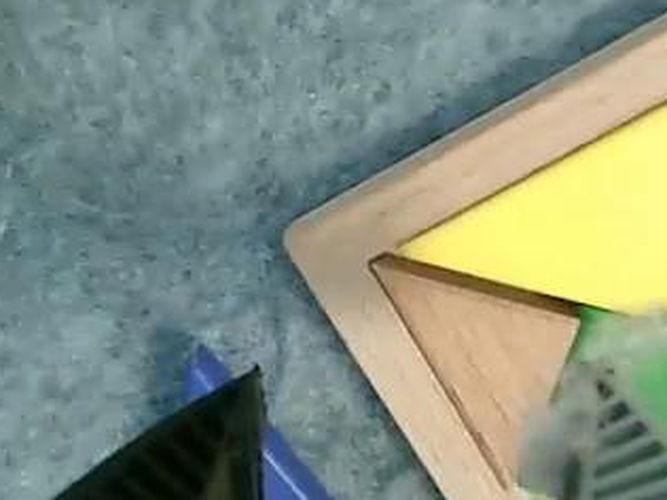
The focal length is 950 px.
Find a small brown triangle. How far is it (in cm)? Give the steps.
Position in the image: (496, 342)
Edges: (437, 374), (559, 300)
Size in the image = sqrt((559 - 437)^2 + (374 - 300)^2) = 143 px
True size ≈ 2.3 cm
Distance = focal length * true size / size in the image = 950 * 2.3 / 143 = 15.3 cm
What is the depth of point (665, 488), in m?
0.10
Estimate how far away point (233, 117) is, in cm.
15.5
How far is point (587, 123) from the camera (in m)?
0.14
